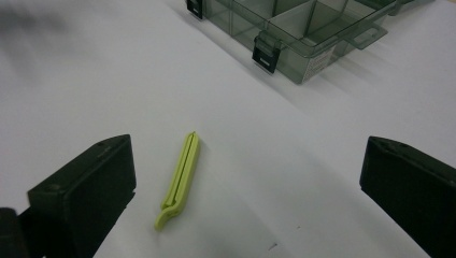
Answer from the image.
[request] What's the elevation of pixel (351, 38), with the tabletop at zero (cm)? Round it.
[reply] 3 cm
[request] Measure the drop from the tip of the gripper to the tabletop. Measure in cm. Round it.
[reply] 5 cm
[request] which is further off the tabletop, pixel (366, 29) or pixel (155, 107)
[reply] Pixel (366, 29)
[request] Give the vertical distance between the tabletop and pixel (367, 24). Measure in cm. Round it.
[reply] 4 cm
